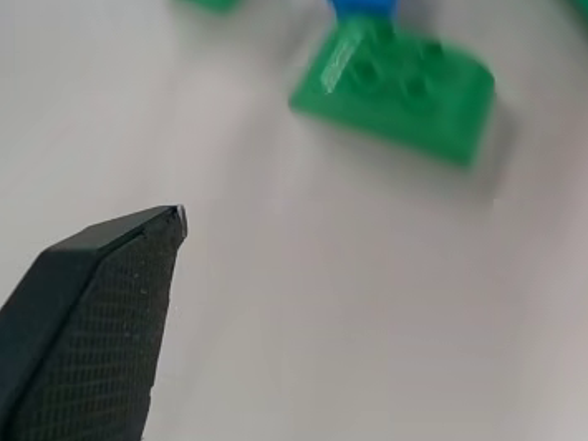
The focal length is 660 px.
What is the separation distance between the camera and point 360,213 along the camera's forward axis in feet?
0.66

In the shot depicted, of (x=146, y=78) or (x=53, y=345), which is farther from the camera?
(x=146, y=78)

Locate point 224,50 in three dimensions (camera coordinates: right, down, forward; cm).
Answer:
(-2.4, -6.0, 23.1)

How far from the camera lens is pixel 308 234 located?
198 millimetres

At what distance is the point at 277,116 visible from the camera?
21.7 cm

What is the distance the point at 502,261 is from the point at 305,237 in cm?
5.9

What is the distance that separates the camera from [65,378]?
0.225 feet

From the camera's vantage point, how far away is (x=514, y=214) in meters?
0.19

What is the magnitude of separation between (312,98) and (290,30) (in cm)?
4.0

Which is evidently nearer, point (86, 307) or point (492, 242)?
point (86, 307)

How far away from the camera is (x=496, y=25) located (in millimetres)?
224

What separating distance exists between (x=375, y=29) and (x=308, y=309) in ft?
0.29

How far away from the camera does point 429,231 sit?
19.5 cm

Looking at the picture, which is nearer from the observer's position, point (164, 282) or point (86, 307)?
point (86, 307)

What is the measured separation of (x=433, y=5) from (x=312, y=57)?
50mm

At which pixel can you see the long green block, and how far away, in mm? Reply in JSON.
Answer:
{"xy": [395, 85], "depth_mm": 195}

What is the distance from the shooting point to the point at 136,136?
21.8 centimetres

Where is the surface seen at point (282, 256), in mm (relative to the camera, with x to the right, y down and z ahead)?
(-3, 10, 196)
